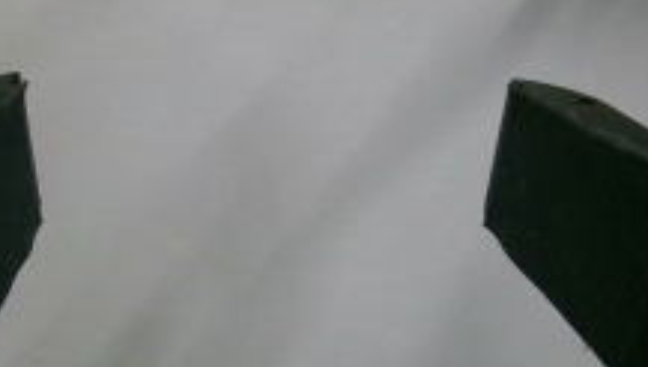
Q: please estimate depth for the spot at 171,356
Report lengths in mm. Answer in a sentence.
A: The spot at 171,356 has a depth from the camera of 150 millimeters.
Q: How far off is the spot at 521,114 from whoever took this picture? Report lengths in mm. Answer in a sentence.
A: The range from the camera to the spot at 521,114 is 105 millimeters.
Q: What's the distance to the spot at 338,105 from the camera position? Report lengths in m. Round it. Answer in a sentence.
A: The spot at 338,105 is at a depth of 0.19 meters.
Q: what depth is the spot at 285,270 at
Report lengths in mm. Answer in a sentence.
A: The distance between the lens and the spot at 285,270 is 165 millimeters.
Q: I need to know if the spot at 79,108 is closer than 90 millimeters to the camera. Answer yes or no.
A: No
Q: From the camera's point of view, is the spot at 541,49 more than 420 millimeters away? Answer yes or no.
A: No
